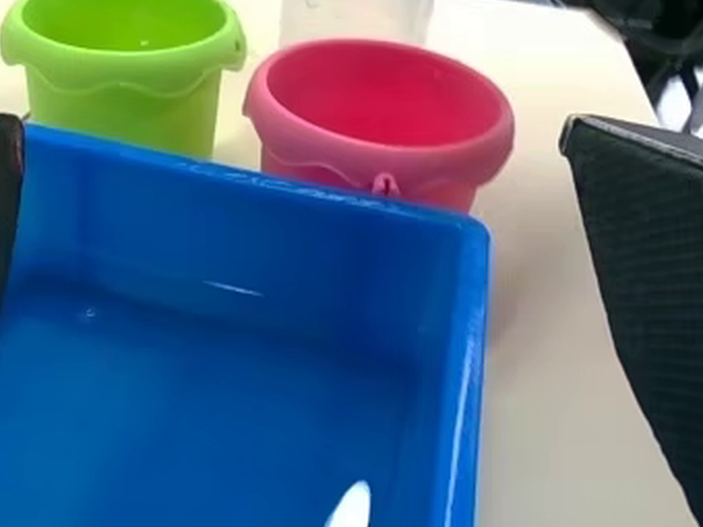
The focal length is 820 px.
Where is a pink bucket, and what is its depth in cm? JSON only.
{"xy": [383, 118], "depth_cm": 38.7}
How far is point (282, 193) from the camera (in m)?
0.29
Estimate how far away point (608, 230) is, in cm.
9.0
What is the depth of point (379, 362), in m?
0.31
